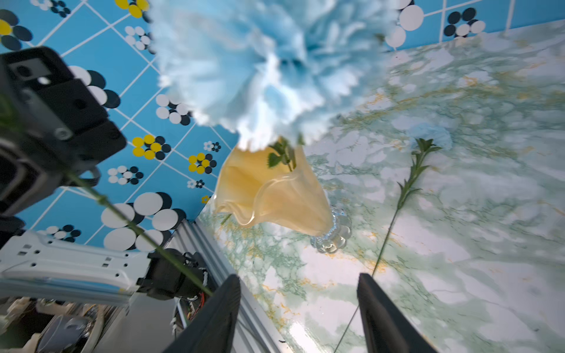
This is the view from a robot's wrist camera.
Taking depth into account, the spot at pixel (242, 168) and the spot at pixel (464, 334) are 13.4 in apart.
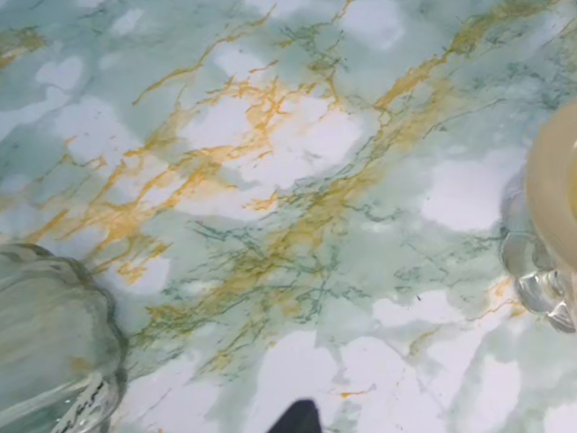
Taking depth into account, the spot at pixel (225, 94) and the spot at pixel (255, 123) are 0.8 in apart.
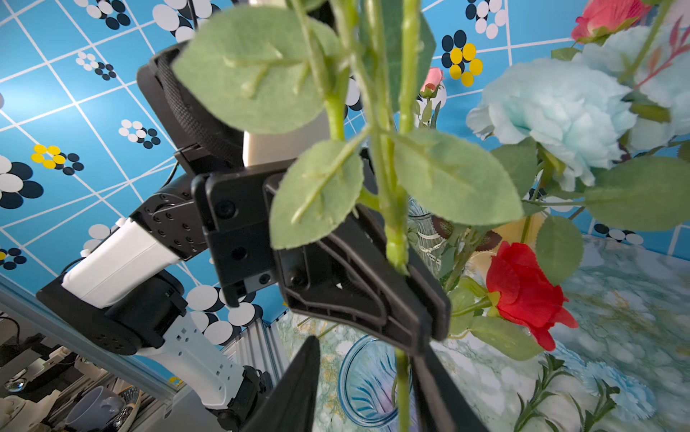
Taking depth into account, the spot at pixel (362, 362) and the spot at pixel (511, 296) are 8.6 in apart.
